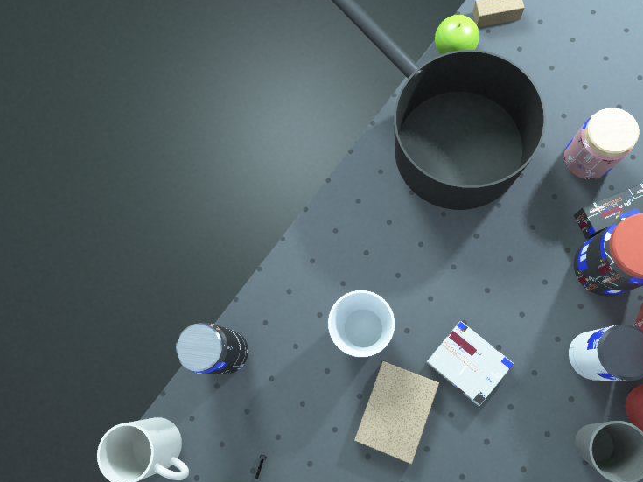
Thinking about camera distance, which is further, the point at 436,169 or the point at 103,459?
the point at 436,169

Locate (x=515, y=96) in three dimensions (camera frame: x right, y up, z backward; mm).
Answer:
(281, 209, -853)

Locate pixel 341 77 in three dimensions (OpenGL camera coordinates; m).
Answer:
(0.060, 0.491, -1.764)

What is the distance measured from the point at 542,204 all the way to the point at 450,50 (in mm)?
270

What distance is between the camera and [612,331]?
0.703 m

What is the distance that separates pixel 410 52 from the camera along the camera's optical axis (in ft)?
5.770

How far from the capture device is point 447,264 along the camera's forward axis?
0.864 m

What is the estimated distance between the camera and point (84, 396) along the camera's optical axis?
1627mm

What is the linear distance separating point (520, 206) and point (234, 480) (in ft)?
1.883

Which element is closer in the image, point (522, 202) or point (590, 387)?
point (590, 387)

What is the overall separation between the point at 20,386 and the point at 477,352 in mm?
1385

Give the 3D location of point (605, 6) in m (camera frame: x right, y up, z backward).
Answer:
(0.448, 0.369, -0.929)

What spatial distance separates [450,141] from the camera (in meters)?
0.902

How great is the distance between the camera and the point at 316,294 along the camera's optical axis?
87.4cm

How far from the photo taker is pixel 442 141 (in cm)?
90.3

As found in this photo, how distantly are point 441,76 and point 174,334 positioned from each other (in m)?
1.094

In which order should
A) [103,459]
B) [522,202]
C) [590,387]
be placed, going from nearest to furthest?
1. [103,459]
2. [590,387]
3. [522,202]

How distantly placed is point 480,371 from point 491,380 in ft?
0.060

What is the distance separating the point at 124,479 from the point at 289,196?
1051 mm

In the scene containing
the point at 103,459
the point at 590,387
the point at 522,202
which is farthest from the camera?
the point at 522,202

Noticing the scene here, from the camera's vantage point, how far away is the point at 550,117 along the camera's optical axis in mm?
898

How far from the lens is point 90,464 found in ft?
5.197
